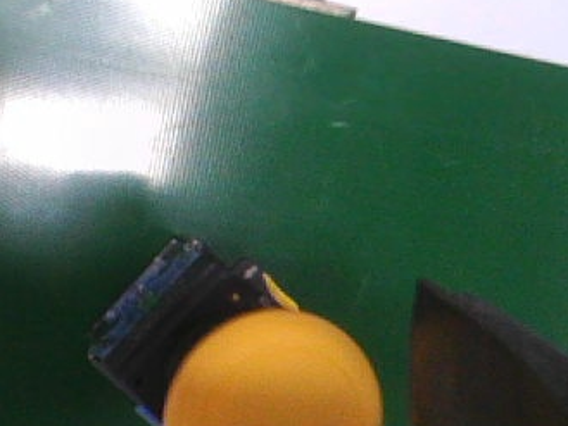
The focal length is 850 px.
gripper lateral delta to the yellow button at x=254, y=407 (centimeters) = right 1.5
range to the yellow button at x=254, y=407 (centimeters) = 13.4
